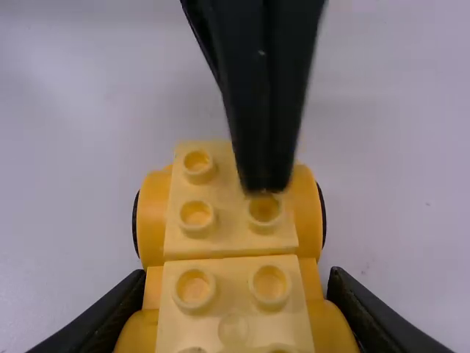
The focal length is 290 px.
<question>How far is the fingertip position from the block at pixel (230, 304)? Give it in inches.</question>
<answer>1.4 inches</answer>
